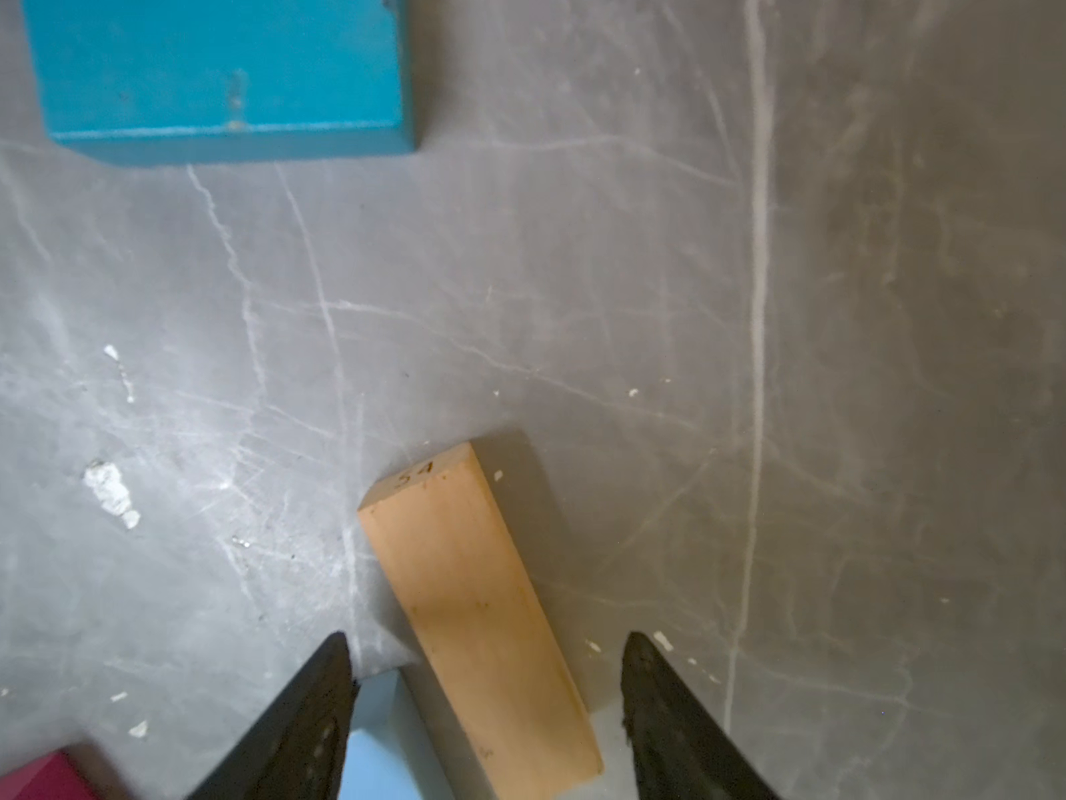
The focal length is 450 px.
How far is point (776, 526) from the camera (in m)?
0.11
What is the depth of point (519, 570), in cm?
9.4
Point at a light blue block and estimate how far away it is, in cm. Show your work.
Position in the image: (205, 79)
Edges: (38, 82), (409, 82)
Size in the image = 409 - 38 = 371 px
Actual size ≈ 6.2 cm
Depth = focal length * actual size / size in the image = 450 * 6.2 / 371 = 7.5 cm
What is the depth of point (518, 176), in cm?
9.3
